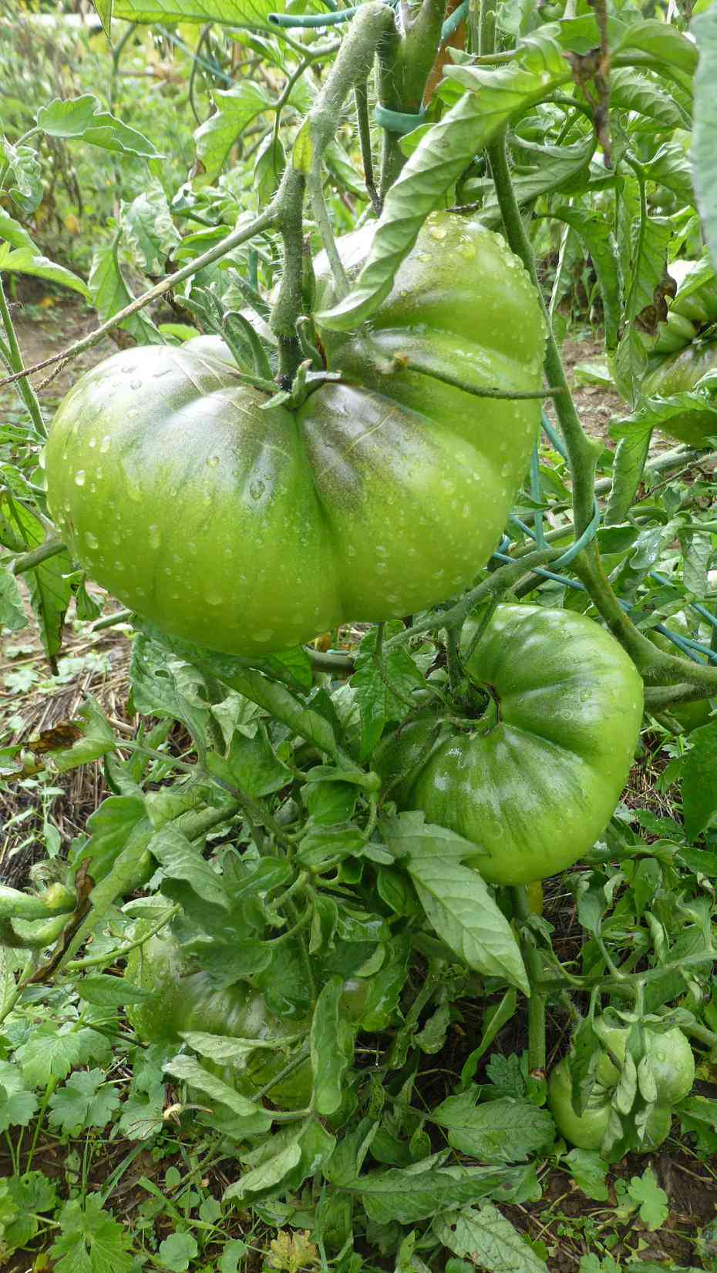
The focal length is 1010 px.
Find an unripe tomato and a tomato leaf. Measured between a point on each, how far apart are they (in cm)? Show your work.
Unripe tomato: pixel (318, 465), depth ≈ 28.1 cm
Tomato leaf: pixel (449, 164), depth ≈ 23.2 cm
Offset across the image ≈ 6.8 cm
Depth offset = 28.1 − 23.2 = 4.9 cm
Total distance = √(offset across the image² + depth offset²) = √(6.8² + 4.9²) = 8.4 cm
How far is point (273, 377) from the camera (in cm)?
29.6
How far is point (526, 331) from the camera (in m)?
0.29
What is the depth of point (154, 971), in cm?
41.9
